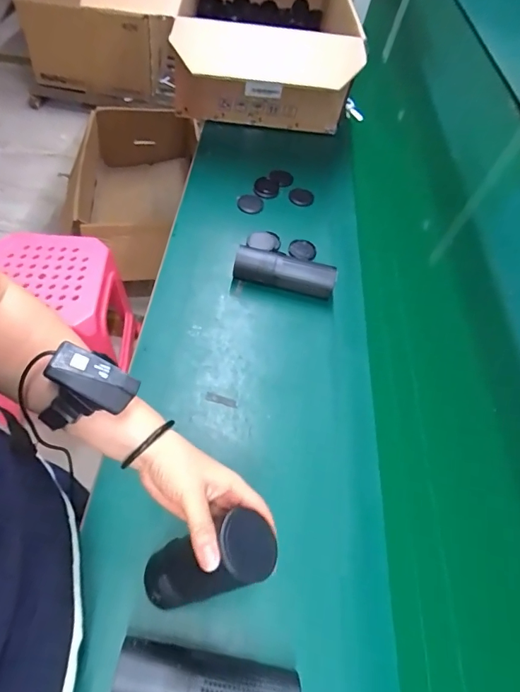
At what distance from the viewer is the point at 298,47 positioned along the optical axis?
79.7 cm

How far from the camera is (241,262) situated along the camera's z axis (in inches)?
27.29

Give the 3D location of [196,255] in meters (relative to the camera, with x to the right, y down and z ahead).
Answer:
(-0.113, -0.161, 0.735)

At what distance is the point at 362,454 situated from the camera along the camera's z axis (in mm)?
637

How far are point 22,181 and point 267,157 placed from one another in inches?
60.43

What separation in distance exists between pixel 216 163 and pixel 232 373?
501 mm

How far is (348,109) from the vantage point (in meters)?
1.070

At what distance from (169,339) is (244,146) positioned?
57.2cm

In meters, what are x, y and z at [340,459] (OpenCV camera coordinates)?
(0.109, 0.154, 0.637)

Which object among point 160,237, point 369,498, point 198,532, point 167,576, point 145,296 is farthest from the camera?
point 145,296

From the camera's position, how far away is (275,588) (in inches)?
25.11

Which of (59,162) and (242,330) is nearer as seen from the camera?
(242,330)

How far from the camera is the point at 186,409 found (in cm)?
59.1

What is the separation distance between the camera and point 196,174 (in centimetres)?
83.4

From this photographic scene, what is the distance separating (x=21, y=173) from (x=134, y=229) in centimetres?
114.0

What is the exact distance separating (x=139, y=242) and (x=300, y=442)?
86.9 centimetres

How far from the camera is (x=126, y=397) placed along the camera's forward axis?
1.119ft

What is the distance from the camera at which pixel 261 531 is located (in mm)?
374

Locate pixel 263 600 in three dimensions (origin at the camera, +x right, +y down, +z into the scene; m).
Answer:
(0.001, 0.342, 0.636)

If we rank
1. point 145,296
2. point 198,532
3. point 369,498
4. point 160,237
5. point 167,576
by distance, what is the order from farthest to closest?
1. point 145,296
2. point 160,237
3. point 369,498
4. point 167,576
5. point 198,532

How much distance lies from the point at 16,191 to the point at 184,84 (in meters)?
1.390

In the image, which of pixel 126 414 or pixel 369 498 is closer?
pixel 126 414

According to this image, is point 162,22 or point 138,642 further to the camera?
point 162,22
